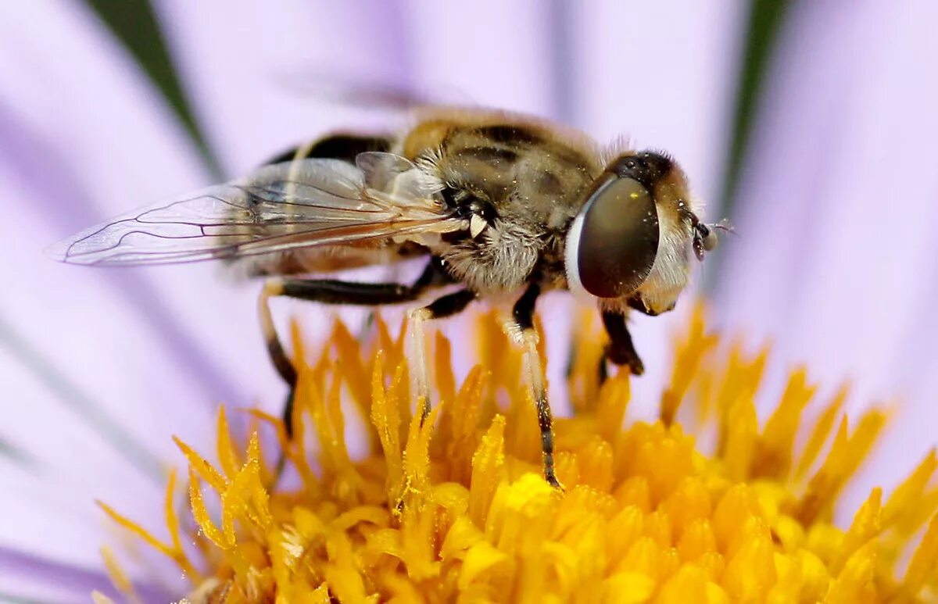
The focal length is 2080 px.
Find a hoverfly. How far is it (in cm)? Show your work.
Pixel: (441, 216)
Endpoints: (66, 240), (722, 226)
Span in the image = √((722 − 66)² + (240 − 226)²) = 656 px
Physical span ≈ 1.1 cm
Distance from the camera = focal length × physical span / span in the image = 2080 × 1.1 / 656 = 3.5 cm
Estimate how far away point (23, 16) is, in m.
0.041
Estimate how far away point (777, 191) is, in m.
0.047
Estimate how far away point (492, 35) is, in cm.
4.6
